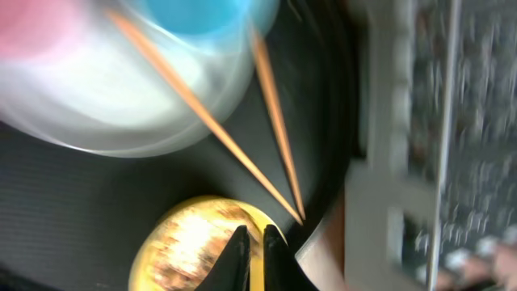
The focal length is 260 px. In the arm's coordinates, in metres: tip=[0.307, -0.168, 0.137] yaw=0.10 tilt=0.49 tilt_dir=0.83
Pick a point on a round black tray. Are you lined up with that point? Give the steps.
Round black tray: at (85, 201)
Spot straight below the gripper: (195, 163)
Error right in the picture ≈ -0.086 m
Error up in the picture ≈ -0.025 m
Picture right, in the arm's axes = (cos(yaw), sin(yaw)) = (cos(0.10), sin(0.10)) = (0.995, 0.100)
Picture up, in the arm's axes = (-sin(yaw), cos(yaw)) = (-0.100, 0.995)
Move = error right * picture right + error up * picture up = -0.086 * (0.995, 0.100) + (-0.025) * (-0.100, 0.995) = (-0.083, -0.033) m
Goal = tip + move = (0.307, -0.168) + (-0.083, -0.033) = (0.224, -0.201) m
Distance to move = sqrt((-0.083)^2 + (-0.033)^2) = 0.089 m
Lined up (within 0.02 m)? 0.089 >= 0.02, so no
